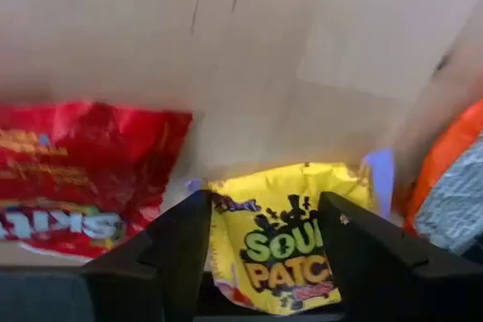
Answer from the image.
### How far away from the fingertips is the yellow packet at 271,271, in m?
0.023 metres.

